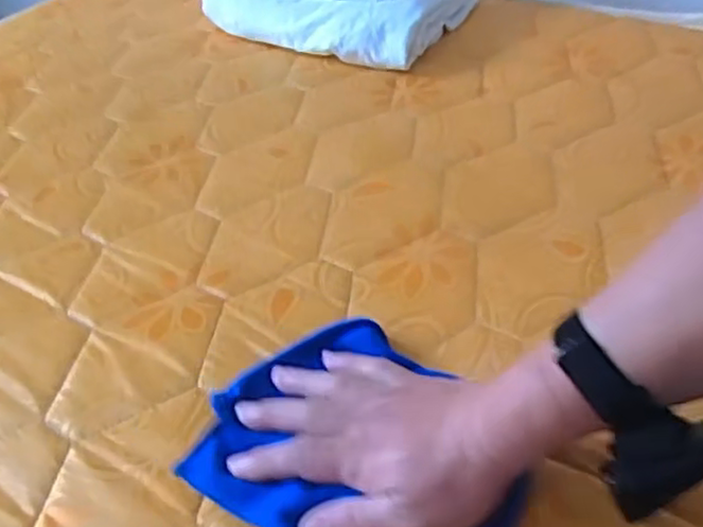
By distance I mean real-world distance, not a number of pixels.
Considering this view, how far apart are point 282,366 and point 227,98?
1.363 feet

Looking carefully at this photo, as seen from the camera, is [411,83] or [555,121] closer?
[555,121]

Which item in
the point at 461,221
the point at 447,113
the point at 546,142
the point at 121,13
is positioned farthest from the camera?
the point at 121,13

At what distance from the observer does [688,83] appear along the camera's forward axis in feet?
2.415

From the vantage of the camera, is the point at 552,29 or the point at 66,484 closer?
the point at 66,484

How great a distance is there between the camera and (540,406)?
390 millimetres

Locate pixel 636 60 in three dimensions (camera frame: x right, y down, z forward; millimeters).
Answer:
(326, -231, 789)

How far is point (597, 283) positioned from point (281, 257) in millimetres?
262

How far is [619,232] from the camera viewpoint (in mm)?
593

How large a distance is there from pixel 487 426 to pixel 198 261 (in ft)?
1.076

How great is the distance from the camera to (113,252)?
66.8 centimetres

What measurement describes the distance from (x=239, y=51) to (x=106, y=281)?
42.8cm

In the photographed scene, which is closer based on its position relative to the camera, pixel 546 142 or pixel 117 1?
pixel 546 142

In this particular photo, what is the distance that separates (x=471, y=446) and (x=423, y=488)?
35 millimetres

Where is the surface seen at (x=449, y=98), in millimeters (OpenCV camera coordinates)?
(110, -186, 790)

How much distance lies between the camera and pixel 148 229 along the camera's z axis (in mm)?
685

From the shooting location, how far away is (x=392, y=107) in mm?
789

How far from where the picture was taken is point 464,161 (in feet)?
2.219

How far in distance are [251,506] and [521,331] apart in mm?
223

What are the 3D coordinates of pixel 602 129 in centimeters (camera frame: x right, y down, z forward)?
(25.3, -13.4, 70.2)

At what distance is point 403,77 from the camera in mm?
839

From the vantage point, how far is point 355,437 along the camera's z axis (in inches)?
18.00

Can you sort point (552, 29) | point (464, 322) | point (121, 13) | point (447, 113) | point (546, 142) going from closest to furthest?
point (464, 322) → point (546, 142) → point (447, 113) → point (552, 29) → point (121, 13)
